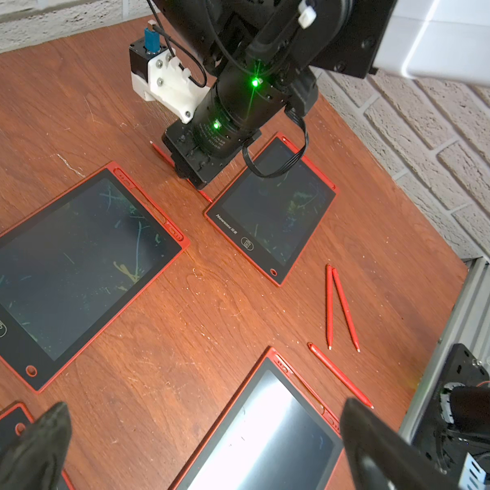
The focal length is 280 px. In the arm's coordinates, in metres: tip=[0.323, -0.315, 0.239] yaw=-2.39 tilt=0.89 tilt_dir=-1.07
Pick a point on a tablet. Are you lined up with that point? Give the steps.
Tablet: pixel (38, 291)
Where the gripper would land, going straight down: (147, 383)
Error right in the image ≈ -0.118 m
Error up in the image ≈ 0.083 m
Image right, in the arm's axes = (cos(yaw), sin(yaw)) = (cos(-2.39), sin(-2.39)) = (-0.731, -0.683)
Image up, in the arm's axes = (-sin(yaw), cos(yaw)) = (0.683, -0.731)
Move = error right · image right + error up · image up = -0.118 · (-0.731, -0.683) + 0.083 · (0.683, -0.731) = (0.143, 0.020) m
New position = tip + move = (0.323, -0.315) + (0.143, 0.020) = (0.466, -0.295) m
Distance to move = √(0.143² + 0.020²) = 0.144 m
Lined up (within 0.02 m)? 0.144 ≥ 0.02, so no
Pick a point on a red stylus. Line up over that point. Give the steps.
Red stylus: pixel (330, 313)
Where the gripper would land, going straight down: (147, 383)
Error right in the image ≈ 0.244 m
Error up in the image ≈ 0.080 m
Image right, in the arm's axes = (cos(yaw), sin(yaw)) = (cos(-2.39), sin(-2.39)) = (-0.731, -0.683)
Image up, in the arm's axes = (-sin(yaw), cos(yaw)) = (0.683, -0.731)
Move = error right · image right + error up · image up = 0.244 · (-0.731, -0.683) + 0.080 · (0.683, -0.731) = (-0.124, -0.225) m
New position = tip + move = (0.323, -0.315) + (-0.124, -0.225) = (0.199, -0.540) m
Distance to move = √((-0.124)² + (-0.225)²) = 0.257 m
Lined up before moving (within 0.02 m)? 0.257 ≥ 0.02, so no
